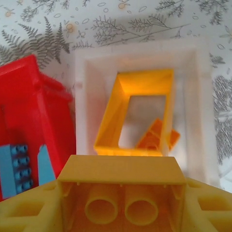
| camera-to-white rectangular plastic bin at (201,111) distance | 15.6 cm |
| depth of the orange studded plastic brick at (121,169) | 7.5 cm |
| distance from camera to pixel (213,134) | 15.2 cm |
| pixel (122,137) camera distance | 24.3 cm |
